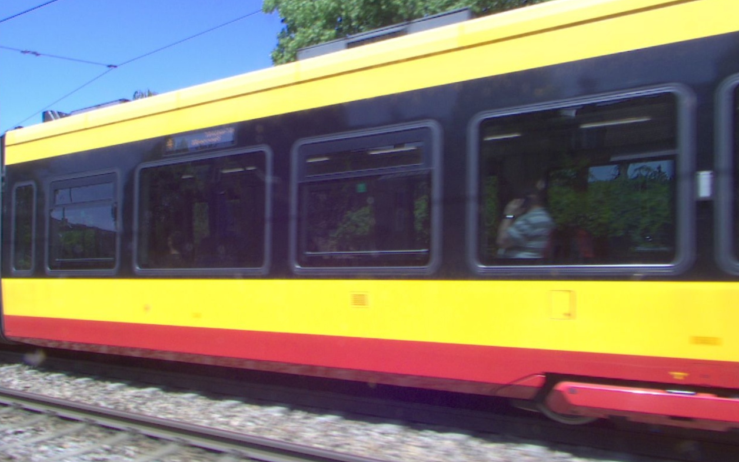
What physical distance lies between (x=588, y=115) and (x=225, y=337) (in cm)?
400

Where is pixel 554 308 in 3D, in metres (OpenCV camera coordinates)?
(1.40, 0.57, 4.51)

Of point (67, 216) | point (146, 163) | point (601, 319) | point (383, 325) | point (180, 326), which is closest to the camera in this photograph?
point (601, 319)

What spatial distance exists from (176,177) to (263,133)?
56.4 inches

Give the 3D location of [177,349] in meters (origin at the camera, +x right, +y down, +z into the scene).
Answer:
(-2.19, 1.30, 6.35)

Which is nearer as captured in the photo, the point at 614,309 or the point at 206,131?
the point at 614,309

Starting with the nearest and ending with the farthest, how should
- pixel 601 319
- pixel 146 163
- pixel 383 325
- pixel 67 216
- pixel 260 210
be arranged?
pixel 601 319 < pixel 383 325 < pixel 146 163 < pixel 67 216 < pixel 260 210

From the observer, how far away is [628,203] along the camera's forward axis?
428 cm

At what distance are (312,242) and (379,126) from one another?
1.24 meters

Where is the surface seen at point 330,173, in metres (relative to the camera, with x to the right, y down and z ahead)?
(-0.38, -0.51, 5.45)

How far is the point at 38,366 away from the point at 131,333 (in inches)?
109

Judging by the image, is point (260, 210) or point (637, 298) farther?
point (260, 210)

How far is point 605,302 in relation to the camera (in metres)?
4.35

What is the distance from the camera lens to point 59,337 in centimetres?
739

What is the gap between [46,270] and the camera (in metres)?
7.52

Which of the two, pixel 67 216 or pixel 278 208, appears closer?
pixel 67 216

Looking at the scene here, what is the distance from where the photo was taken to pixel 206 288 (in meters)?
6.15

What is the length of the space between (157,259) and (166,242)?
0.27 m

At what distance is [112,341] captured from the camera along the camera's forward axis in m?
6.85

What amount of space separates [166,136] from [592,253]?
4.74m

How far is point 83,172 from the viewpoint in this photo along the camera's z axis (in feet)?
23.8

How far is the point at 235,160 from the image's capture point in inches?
239

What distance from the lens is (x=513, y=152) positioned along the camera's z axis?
468 cm
